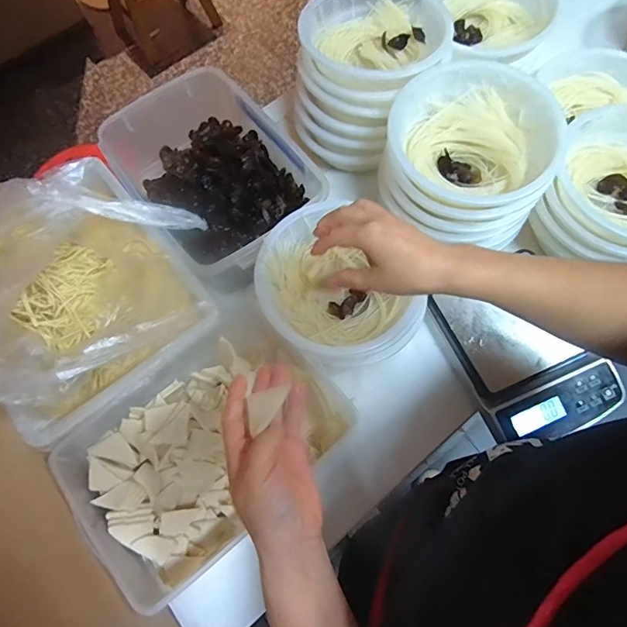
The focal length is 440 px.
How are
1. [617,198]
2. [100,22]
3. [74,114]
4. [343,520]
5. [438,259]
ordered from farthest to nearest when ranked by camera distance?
[100,22] > [74,114] > [617,198] > [343,520] > [438,259]

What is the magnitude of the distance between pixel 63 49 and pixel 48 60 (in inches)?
3.83

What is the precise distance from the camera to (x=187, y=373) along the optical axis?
53.6 centimetres

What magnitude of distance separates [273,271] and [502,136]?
306mm

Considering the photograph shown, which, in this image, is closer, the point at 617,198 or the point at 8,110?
the point at 617,198

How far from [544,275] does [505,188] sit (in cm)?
18.8

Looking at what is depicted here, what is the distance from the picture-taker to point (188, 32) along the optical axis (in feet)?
7.054

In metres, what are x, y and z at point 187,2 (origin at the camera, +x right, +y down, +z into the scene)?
(-0.581, -1.436, 2.109)

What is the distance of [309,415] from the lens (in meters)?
0.496

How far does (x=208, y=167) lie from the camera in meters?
0.642

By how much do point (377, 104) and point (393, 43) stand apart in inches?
4.49

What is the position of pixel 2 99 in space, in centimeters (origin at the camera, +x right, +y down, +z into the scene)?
(-134.9, -92.8, 199.0)

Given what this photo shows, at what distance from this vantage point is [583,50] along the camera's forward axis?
713mm

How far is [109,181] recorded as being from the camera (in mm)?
581

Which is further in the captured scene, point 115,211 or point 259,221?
point 259,221

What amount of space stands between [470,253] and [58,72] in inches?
95.41

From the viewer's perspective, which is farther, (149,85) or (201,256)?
(149,85)

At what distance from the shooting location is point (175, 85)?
651mm

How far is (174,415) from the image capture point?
50.4 cm

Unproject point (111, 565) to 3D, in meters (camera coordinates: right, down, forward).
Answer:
(-0.190, 0.237, 0.412)

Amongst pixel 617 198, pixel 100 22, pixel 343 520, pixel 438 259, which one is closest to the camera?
pixel 438 259

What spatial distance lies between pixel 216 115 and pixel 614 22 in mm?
664

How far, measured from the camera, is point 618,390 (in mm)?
489
